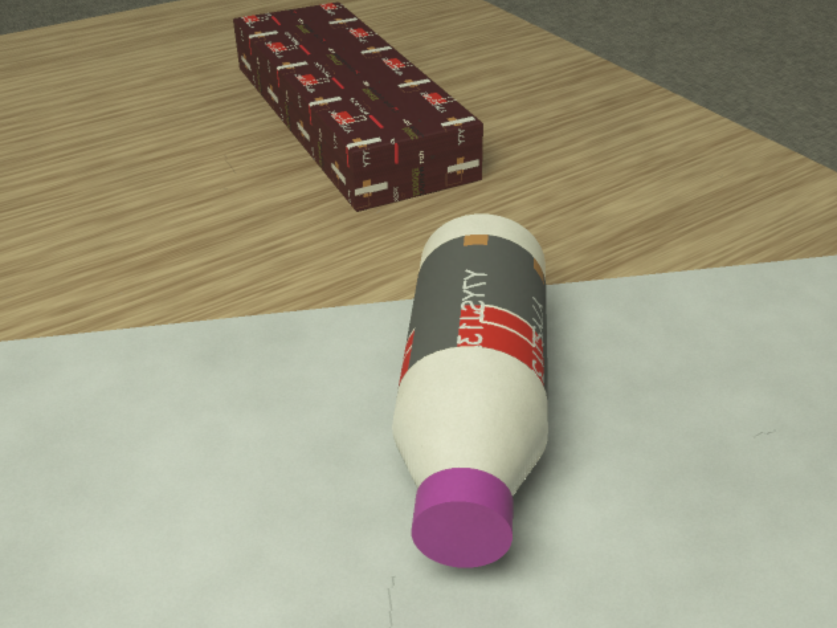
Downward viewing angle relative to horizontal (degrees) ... 38
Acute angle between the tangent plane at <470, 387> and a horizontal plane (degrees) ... 25
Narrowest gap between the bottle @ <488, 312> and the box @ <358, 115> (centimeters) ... 9.0
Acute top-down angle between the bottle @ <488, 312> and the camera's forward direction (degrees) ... 7
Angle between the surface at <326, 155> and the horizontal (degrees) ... 90
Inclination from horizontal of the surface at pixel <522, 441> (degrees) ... 63
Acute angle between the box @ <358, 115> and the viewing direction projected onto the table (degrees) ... 25
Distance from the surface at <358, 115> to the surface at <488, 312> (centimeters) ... 19.7
